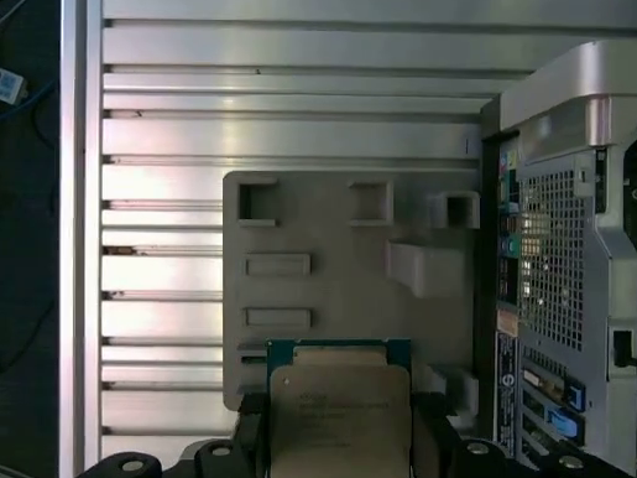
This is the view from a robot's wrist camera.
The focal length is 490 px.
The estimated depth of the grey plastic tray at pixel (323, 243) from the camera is four hundred twenty-four millimetres.
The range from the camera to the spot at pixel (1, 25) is one thousand two hundred eleven millimetres.
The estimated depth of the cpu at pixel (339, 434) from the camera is one hundred fifty millimetres.
